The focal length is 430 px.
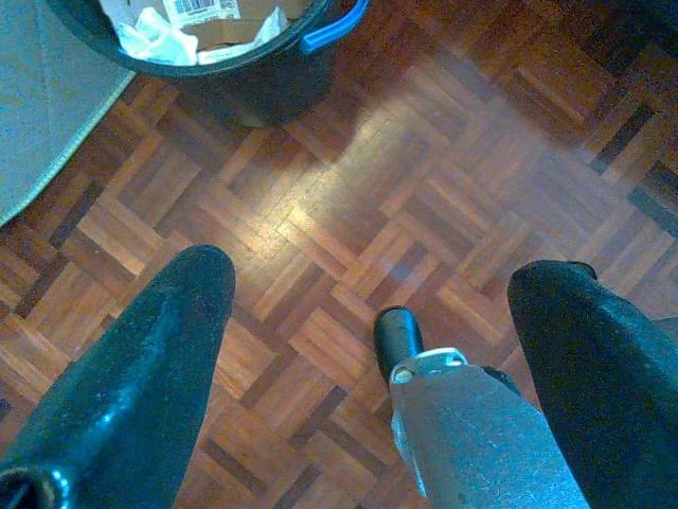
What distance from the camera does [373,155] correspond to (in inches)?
25.26

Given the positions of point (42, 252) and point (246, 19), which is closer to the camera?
point (246, 19)

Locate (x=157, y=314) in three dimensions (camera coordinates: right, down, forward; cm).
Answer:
(-2.8, 0.9, 6.7)

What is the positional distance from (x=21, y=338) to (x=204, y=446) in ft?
1.10

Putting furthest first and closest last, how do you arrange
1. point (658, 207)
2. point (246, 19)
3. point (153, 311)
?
point (658, 207) → point (246, 19) → point (153, 311)

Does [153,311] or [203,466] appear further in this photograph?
[203,466]

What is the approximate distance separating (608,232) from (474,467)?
60.7cm

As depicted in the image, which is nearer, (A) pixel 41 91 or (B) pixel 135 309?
(B) pixel 135 309

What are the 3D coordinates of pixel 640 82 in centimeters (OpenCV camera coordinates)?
(45.5, -26.0, 61.9)

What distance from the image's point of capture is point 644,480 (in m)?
0.06

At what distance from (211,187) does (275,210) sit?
10.6cm

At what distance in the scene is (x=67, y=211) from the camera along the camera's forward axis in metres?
0.67

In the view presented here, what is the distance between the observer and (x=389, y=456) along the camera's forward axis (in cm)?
64.0

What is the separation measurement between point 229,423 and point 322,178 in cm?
39.9

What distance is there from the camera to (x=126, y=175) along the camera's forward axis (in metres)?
0.66

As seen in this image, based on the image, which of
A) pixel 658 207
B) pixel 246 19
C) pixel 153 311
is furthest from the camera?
pixel 658 207

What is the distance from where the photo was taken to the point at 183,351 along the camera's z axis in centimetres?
6.9

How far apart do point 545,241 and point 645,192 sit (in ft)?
0.55

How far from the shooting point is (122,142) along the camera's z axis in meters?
0.66

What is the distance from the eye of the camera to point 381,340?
1.996ft

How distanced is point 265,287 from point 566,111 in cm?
52.3

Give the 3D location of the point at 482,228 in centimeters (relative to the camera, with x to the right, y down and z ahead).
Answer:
(22.2, -4.3, 63.5)

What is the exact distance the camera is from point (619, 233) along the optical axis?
625 mm
